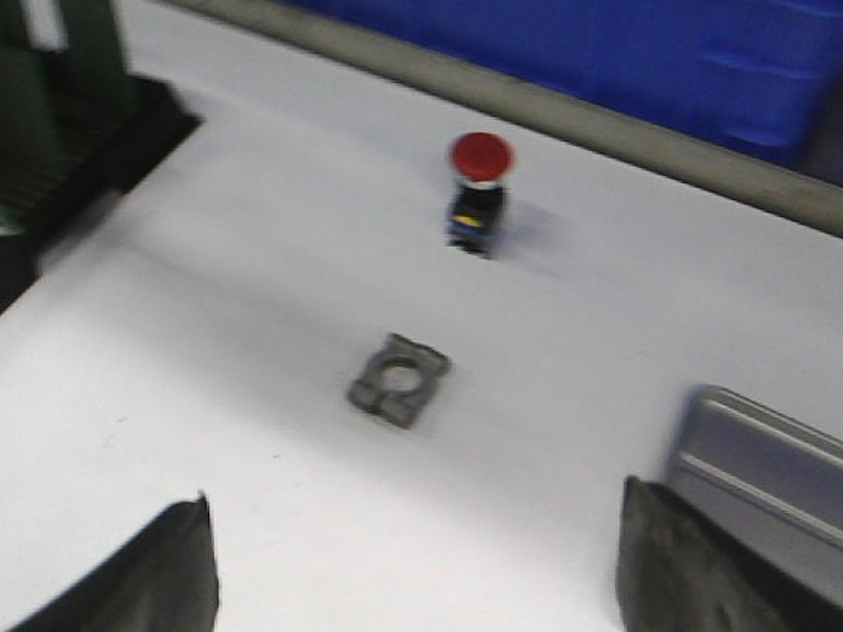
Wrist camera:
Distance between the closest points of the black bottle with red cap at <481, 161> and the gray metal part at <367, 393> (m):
0.083
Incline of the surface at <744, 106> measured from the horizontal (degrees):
81
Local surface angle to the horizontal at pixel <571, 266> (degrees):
0
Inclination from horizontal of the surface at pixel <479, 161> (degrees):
8
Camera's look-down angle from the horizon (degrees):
55
